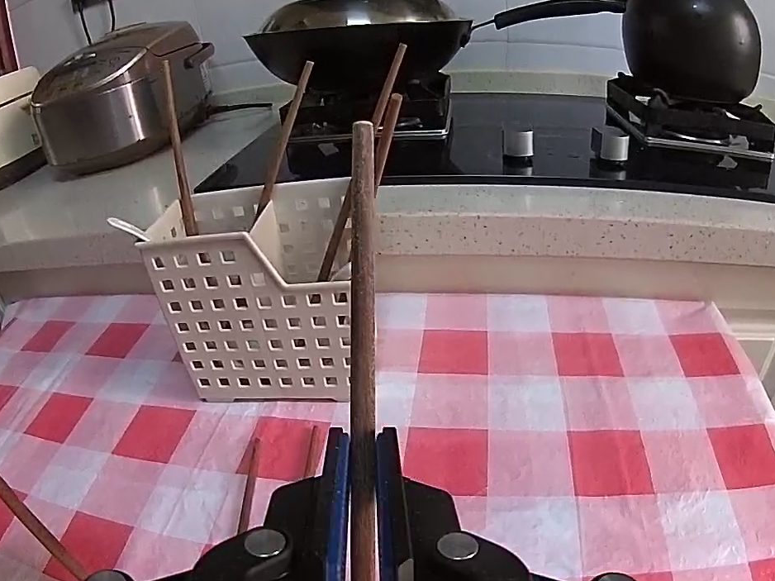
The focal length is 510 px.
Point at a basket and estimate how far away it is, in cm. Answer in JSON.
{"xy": [249, 314], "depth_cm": 33.9}
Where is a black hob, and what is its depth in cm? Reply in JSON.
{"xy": [561, 124], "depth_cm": 61.9}
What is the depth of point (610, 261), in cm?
42.7
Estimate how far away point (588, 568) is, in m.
0.246
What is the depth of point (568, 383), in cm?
37.1
